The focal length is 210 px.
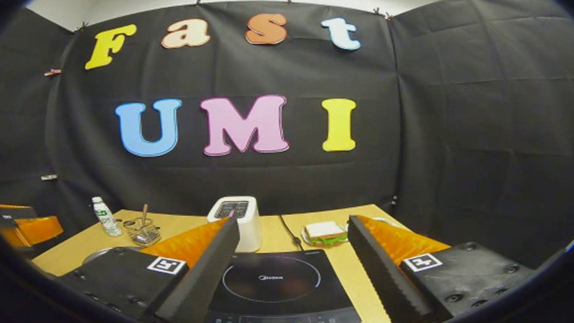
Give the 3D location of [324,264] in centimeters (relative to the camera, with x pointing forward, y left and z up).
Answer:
(43.8, -8.8, -28.5)

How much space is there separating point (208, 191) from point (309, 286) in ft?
2.149

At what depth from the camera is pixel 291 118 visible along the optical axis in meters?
0.861

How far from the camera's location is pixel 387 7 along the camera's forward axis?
2.721 feet

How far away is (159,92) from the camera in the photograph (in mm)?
738

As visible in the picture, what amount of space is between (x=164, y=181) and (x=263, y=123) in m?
0.541

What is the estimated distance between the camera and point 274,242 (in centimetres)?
63.1

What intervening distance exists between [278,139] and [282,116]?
10.9cm

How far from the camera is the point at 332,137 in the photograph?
90.8cm

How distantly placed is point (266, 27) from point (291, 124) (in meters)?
0.536

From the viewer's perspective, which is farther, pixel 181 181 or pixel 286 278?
pixel 181 181

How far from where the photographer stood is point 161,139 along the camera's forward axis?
2.573 feet

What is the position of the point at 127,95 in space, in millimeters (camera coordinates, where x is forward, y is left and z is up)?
(701, 758, 332)

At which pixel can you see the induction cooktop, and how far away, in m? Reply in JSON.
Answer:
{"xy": [276, 289], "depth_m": 0.348}

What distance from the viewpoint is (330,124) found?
2.936 feet

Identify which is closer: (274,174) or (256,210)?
(256,210)

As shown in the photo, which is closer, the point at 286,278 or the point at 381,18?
the point at 286,278

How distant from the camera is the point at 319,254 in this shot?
0.491 meters
